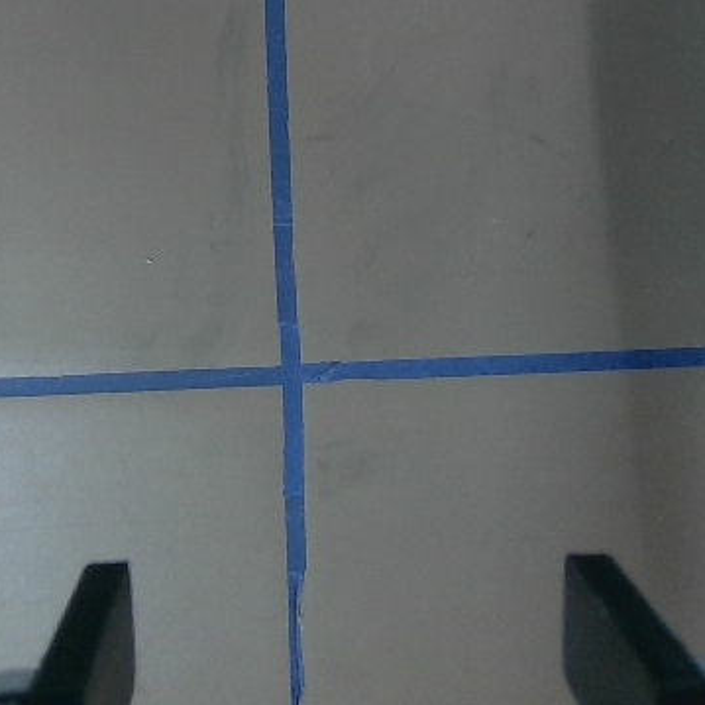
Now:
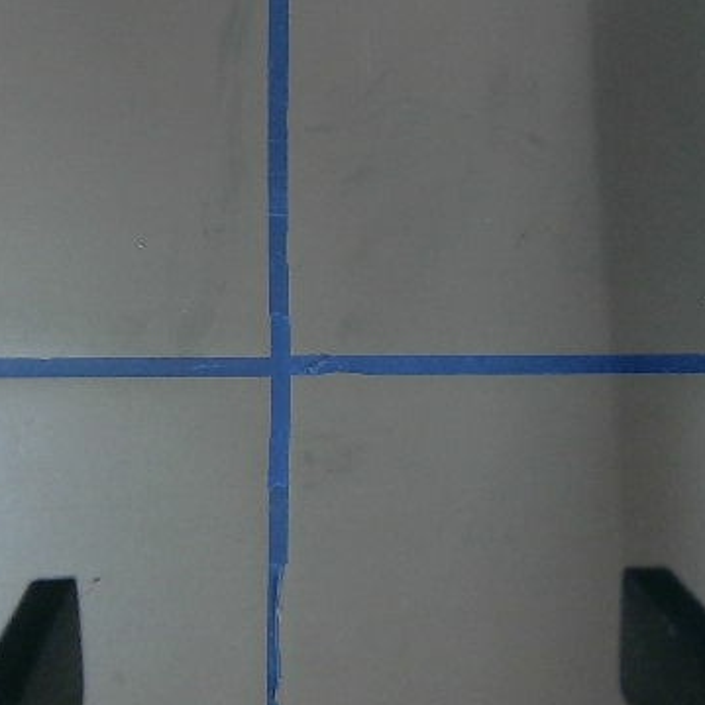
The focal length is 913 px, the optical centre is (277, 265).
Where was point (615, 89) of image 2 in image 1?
[616, 85]
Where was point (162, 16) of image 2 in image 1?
[160, 32]
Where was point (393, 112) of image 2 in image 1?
[394, 118]
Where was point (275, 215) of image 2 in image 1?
[281, 224]
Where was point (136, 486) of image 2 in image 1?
[153, 499]
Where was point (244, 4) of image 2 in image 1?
[241, 17]
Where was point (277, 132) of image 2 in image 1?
[279, 142]
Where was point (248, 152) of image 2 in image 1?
[251, 163]
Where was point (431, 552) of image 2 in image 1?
[449, 555]
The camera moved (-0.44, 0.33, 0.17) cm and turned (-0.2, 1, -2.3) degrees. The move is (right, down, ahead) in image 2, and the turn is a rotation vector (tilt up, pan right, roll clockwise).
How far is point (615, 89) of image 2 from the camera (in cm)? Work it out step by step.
Same point in image 1: (616, 85)
Lens distortion: small
With the camera's turn undone = (616, 85) rotated by (0.2, -1, 2.3) degrees = (605, 96)
Parallax in x = 605 - 615 = -10 px
Pixels from centre = 605 - 277 = 328 px
Depth = (focal length · move right - pixels from centre · move ahead) / parallax = (913 · (-0.44) - 328 · 0.17) / (-10) = (-401.72 - 55.76) / (-10) = -457.48 / (-10) = 45.7 cm
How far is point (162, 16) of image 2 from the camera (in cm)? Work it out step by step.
Same point in image 1: (160, 32)
Lens distortion: small
With the camera's turn undone = (160, 32) rotated by (0.2, -1, 2.3) degrees = (153, 23)
Parallax in x = 153 - 162 = -9 px, too small to triangulate
Depth by eye ≈ 45.4 cm
